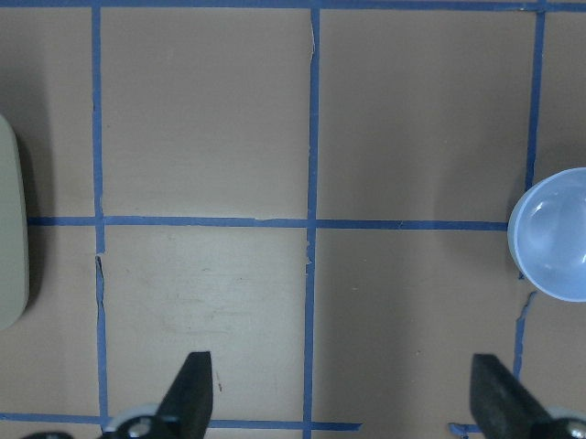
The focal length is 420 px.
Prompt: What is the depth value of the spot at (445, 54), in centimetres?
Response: about 46.2 centimetres

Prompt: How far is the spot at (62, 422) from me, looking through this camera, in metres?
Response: about 0.514 metres

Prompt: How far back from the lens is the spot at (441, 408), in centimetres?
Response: about 49.7 centimetres

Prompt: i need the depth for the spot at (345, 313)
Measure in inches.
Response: about 19.3 inches

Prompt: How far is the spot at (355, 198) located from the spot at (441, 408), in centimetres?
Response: about 26.7 centimetres

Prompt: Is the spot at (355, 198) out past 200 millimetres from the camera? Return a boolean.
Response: true

